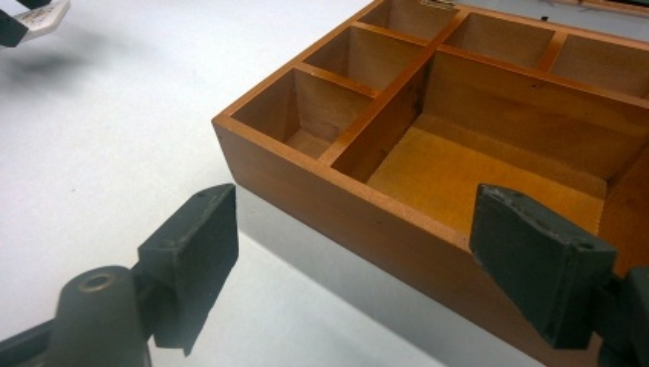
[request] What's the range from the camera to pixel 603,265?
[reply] about 6.2 centimetres
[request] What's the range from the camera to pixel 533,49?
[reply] about 23.1 centimetres
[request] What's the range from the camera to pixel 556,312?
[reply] about 6.7 centimetres
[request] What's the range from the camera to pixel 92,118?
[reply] about 25.8 centimetres
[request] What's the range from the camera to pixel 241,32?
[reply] about 33.7 centimetres
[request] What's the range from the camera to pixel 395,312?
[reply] about 15.6 centimetres
